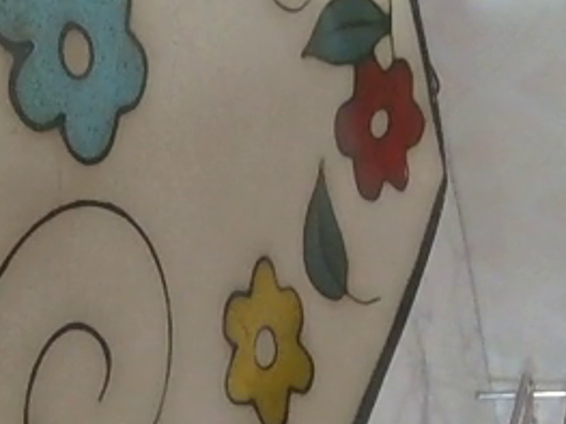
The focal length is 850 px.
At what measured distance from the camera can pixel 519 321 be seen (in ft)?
1.501

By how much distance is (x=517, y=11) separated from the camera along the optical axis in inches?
13.91

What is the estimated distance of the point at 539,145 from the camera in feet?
1.273

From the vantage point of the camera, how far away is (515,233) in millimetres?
424

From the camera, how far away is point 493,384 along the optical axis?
48.9 centimetres

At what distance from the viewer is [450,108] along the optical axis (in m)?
0.393

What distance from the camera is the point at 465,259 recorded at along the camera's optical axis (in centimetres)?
44.1

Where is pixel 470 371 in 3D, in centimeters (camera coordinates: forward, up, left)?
(45.7, -8.4, -9.6)

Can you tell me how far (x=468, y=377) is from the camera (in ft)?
1.488

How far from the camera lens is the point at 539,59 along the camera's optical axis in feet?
1.189
